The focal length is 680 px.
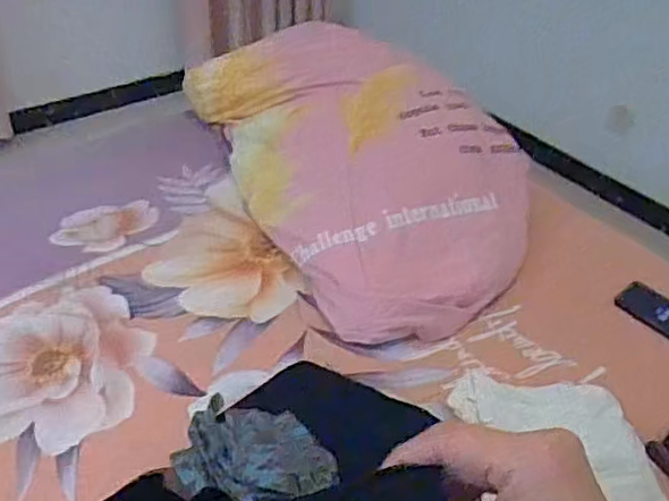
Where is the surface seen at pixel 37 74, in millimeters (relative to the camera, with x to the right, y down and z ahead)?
(-1101, -655, 2532)

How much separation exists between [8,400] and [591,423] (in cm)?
92.6

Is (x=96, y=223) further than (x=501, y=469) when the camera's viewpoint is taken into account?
Yes

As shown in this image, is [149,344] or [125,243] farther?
[125,243]

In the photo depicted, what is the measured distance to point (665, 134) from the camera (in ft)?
6.572

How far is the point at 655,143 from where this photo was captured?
6.802 ft

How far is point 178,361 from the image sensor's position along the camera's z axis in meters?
1.188

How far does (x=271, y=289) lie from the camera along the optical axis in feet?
4.358

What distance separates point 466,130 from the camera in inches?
55.23

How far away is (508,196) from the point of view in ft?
4.467

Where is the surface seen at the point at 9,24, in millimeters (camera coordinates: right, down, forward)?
(-1125, -783, 2360)

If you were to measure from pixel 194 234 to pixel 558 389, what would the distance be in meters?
0.780

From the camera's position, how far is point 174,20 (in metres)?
2.774

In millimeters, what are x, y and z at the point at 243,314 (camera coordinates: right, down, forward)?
(-174, 122, 1299)

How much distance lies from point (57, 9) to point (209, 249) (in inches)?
61.65

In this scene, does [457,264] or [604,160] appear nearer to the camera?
[457,264]

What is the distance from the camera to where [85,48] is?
2620 mm

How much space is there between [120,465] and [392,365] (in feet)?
1.555

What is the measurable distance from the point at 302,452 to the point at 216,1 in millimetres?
2273

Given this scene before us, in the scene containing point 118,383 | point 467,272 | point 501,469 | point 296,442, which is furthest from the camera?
point 467,272

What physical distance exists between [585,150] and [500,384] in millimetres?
1496

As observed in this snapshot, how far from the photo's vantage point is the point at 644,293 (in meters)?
1.301

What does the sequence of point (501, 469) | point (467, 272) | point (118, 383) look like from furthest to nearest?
point (467, 272)
point (118, 383)
point (501, 469)
